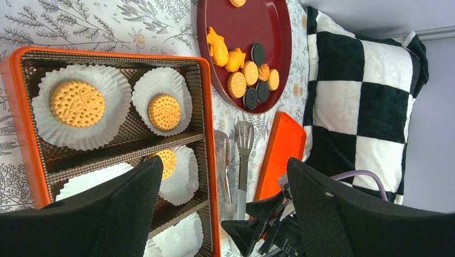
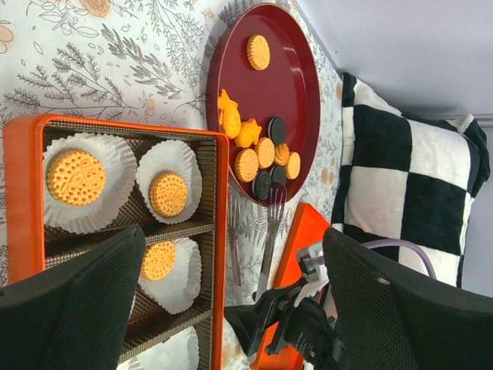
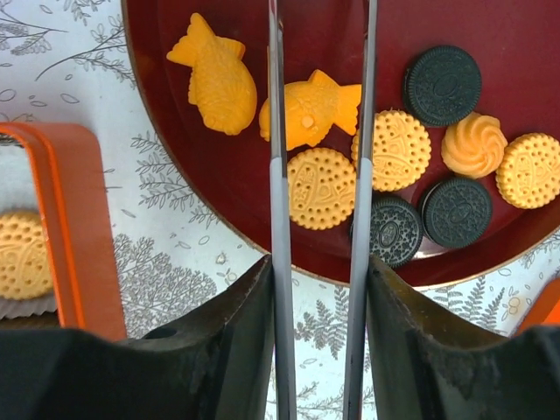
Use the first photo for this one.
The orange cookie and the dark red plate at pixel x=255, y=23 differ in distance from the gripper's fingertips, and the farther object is the dark red plate.
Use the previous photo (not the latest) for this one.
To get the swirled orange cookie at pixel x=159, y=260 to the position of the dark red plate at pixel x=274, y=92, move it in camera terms 0.145 metres to the right, 0.235 metres up and 0.184 metres forward.
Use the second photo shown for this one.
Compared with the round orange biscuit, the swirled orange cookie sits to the left in the photo.
